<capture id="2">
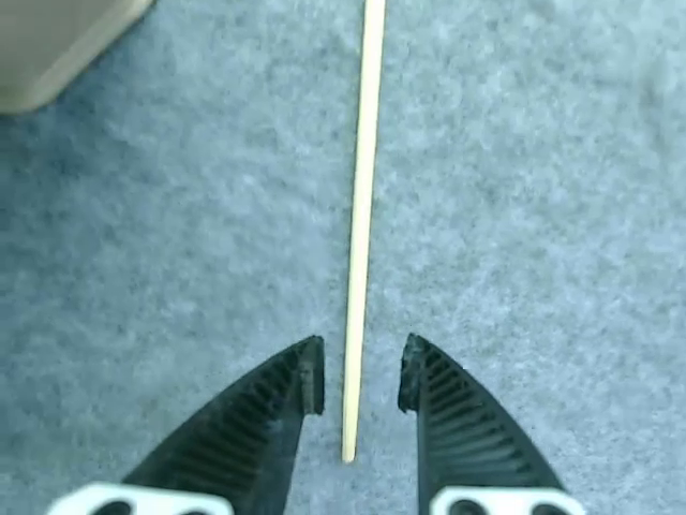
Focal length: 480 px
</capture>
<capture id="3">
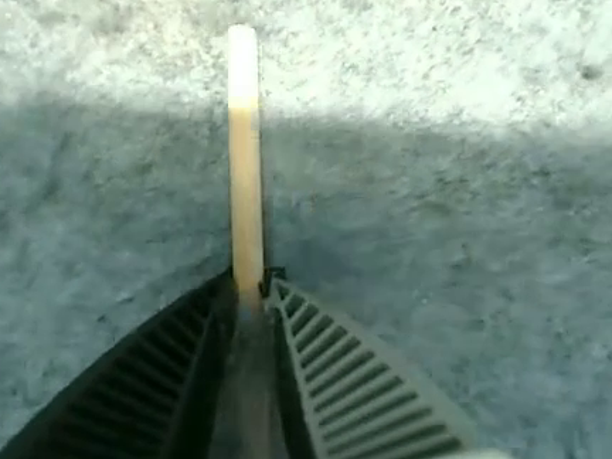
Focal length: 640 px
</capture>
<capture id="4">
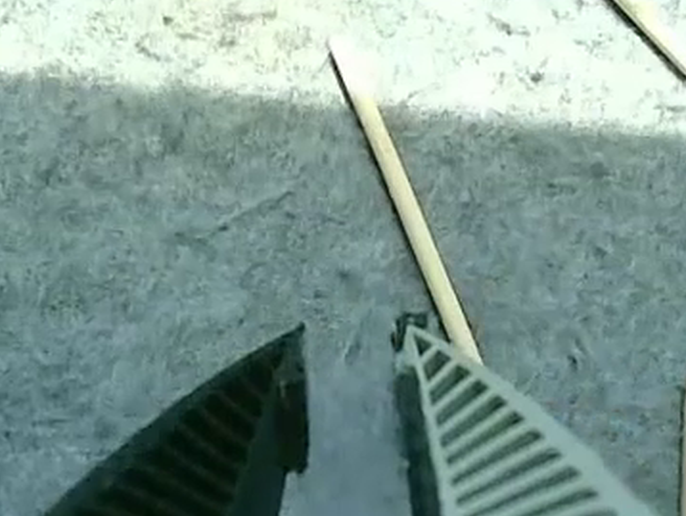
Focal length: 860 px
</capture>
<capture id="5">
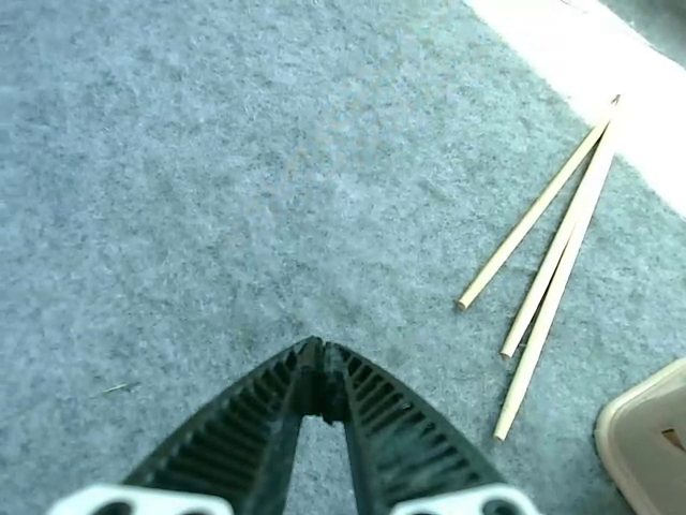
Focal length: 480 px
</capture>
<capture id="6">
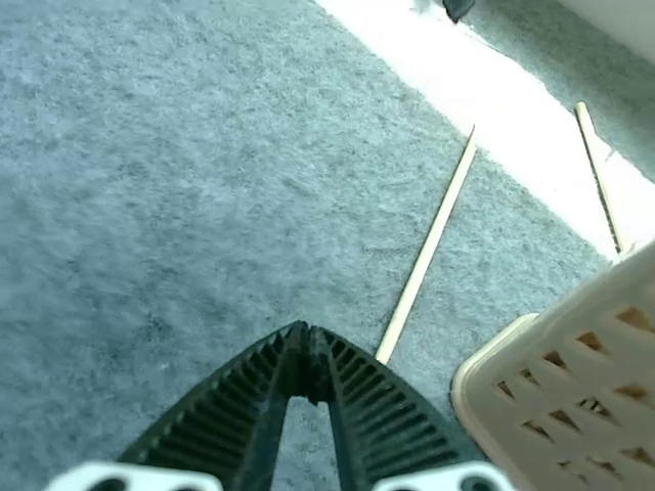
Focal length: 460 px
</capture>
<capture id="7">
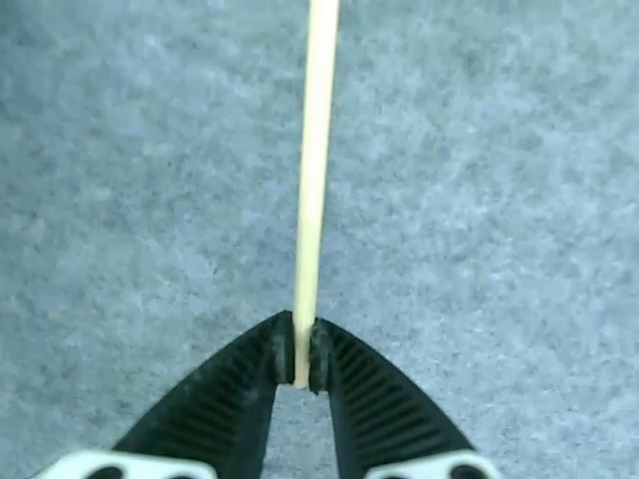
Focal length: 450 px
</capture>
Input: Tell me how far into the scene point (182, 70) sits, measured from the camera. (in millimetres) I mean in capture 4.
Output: 232 millimetres
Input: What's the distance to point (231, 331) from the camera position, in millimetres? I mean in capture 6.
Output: 183 millimetres
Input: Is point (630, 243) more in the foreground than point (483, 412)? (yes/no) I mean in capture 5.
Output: no
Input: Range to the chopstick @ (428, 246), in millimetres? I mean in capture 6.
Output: 227 millimetres
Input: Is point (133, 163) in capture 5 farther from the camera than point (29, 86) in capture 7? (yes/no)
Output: yes
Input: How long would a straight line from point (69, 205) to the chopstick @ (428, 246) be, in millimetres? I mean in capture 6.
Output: 163 millimetres
